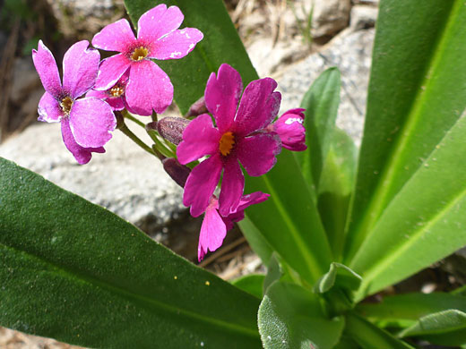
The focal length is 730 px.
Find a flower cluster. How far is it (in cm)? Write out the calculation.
Position in the image: (175, 139)
Opposite edges: (40, 42), (269, 168)
Size in pixels = sqrt((269 - 40)^2 + (168 - 42)^2) = 261 px
Physical size ≈ 4.2 cm
Distance from the camera = focal length * physical size / size in pixels = 730 * 4.2 / 261 = 11.7 cm
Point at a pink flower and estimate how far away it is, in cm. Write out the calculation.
Position in the image: (228, 140)
Opposite edges: (198, 215), (255, 80)
Size in pixels = sqrt((255 - 198)^2 + (215 - 80)^2) = 147 px
Physical size ≈ 2.3 cm
Distance from the camera = focal length * physical size / size in pixels = 730 * 2.3 / 147 = 11.4 cm
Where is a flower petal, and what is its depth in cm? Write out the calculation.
Position in the image: (223, 96)
Opposite edges: (220, 131), (226, 64)
Size in pixels = sqrt((226 - 220)^2 + (131 - 64)^2) = 67 px
Physical size ≈ 1.0 cm
Distance from the camera = focal length * physical size / size in pixels = 730 * 1.0 / 67 = 10.9 cm
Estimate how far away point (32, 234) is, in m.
0.13
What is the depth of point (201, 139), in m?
0.11
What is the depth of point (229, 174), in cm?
11.6
